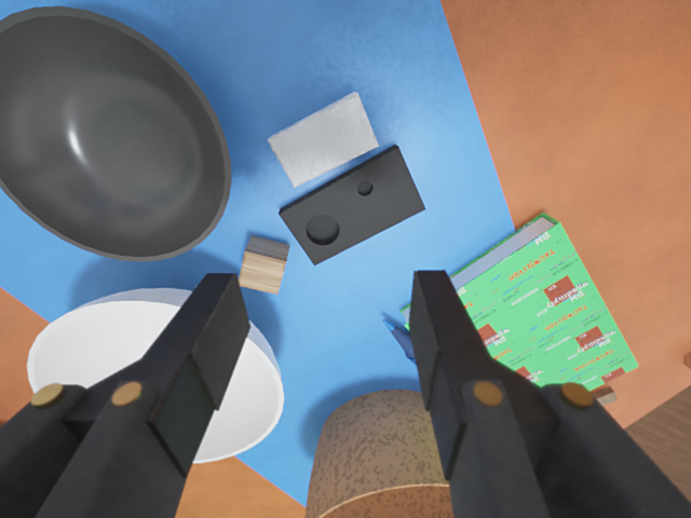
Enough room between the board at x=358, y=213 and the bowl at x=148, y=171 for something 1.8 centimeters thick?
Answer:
Yes
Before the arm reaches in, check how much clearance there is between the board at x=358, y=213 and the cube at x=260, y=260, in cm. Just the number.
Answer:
0.8
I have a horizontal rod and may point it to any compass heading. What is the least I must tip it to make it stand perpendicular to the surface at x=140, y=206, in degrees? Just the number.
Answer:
58
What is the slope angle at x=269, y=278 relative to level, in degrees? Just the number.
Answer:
0
